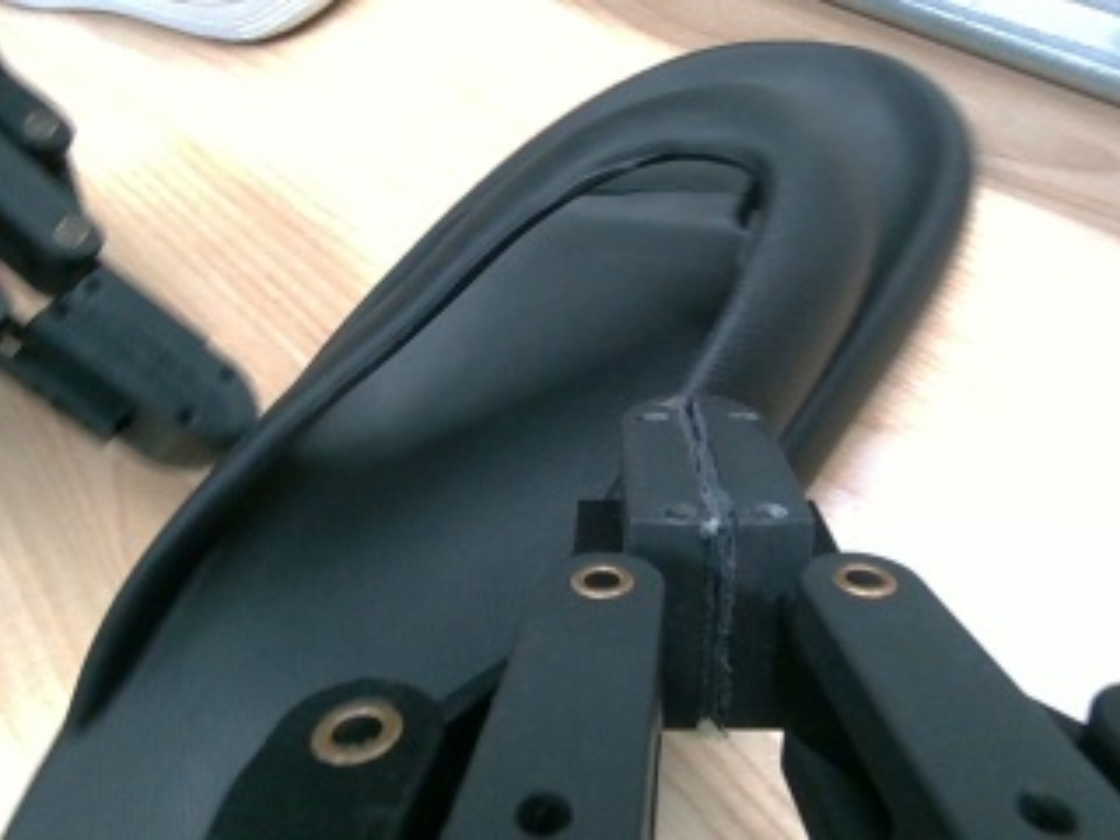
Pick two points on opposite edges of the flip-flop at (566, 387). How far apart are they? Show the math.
Actual size ≈ 26.7 cm
Edge pixels: (27, 796), (944, 101)
Size in pixels = √((944 - 27)² + (796 - 101)²) = 1151 px
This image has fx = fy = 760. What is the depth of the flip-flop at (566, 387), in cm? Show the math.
Depth = focal length × actual size / size in pixels = 760 × 26.7 / 1151 = 17.6 cm
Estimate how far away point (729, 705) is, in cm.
8.2
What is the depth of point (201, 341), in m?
0.149
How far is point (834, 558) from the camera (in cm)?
7.6
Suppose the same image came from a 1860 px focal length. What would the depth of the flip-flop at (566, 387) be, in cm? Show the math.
Depth = focal length × actual size / size in pixels = 1860 × 26.7 / 1151 = 43.1 cm
